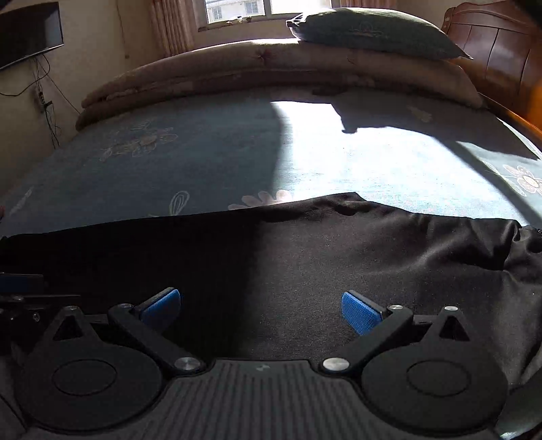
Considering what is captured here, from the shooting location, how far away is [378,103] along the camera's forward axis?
0.62 m

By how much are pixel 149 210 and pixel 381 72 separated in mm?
906

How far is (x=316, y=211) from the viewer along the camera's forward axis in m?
0.29

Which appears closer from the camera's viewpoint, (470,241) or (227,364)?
(227,364)

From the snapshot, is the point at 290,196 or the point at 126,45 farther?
the point at 126,45

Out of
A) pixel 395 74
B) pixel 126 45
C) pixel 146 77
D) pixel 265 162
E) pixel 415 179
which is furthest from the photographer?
pixel 126 45

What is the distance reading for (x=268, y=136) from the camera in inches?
18.97

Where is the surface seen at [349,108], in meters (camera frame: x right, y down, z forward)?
(0.231, -0.334, 0.592)

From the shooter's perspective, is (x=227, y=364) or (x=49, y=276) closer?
(x=227, y=364)

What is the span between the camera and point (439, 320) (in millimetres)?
69

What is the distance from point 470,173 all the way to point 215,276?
17.83 inches

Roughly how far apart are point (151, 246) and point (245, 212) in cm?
11.8

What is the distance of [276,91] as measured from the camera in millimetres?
779

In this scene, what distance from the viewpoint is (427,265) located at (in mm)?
206

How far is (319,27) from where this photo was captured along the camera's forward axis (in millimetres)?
646

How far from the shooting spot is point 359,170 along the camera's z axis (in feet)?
1.17

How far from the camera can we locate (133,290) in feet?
0.78

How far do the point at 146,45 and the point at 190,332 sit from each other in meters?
2.79

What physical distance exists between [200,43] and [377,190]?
8.457 feet

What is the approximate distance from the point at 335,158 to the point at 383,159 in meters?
0.09

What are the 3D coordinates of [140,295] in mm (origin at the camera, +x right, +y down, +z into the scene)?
(-125, 64, 231)

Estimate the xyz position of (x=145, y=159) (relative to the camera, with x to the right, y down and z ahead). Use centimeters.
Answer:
(-25.1, -15.6, 48.3)

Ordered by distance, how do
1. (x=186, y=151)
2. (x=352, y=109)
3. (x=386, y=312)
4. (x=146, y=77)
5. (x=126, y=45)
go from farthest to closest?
(x=126, y=45), (x=146, y=77), (x=352, y=109), (x=186, y=151), (x=386, y=312)
